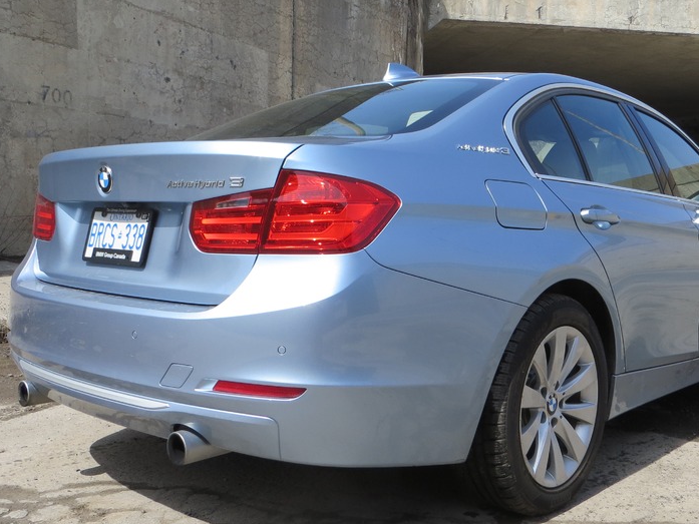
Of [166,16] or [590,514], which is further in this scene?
[166,16]

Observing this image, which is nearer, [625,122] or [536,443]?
[536,443]

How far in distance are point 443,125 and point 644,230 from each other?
1090 millimetres

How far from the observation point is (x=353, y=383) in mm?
2174

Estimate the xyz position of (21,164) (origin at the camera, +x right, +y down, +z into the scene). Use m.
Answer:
(-3.14, -0.94, 8.05)

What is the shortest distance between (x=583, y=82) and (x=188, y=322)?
2064 millimetres

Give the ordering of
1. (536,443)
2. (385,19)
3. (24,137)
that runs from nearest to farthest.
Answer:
(536,443)
(24,137)
(385,19)

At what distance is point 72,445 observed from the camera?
138 inches

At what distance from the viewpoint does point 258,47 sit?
1111cm

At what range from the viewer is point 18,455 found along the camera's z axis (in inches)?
134

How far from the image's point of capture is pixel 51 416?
400 centimetres

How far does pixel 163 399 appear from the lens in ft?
7.71

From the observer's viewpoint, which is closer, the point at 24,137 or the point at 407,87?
the point at 407,87

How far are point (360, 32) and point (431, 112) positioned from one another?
457 inches

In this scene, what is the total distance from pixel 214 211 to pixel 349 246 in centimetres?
44

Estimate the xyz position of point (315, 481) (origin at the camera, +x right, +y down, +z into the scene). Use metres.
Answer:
(-0.12, 0.82, 3.05)

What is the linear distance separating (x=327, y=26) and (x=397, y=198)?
11.2 m

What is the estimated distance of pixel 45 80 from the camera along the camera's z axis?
26.9 ft

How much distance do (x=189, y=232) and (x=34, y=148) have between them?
6337mm

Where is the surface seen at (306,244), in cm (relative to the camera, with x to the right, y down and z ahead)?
(-12, -5, 222)

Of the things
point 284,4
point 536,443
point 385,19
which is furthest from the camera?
point 385,19

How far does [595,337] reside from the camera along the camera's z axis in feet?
9.42

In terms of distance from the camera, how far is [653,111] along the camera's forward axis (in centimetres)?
387
